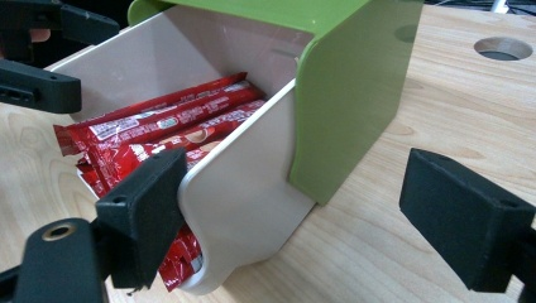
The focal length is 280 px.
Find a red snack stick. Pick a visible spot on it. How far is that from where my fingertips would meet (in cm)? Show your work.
Where the fingertips would meet: pixel (289, 167), depth ≈ 11.2 cm
Red snack stick: pixel (138, 129), depth ≈ 16.3 cm
Forward = object depth − fingertip depth = 16.3 − 11.2 = 5.1 cm
Right of the fingertips ≈ -8.6 cm
Down from the fingertips ≈ -2.0 cm
Straight-line distance = √(forward² + right² + down²) = √(5.1² + (-8.6)² + (-2.0)²) = 10.2 cm
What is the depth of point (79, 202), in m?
0.24
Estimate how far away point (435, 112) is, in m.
0.24
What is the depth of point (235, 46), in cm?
21.0
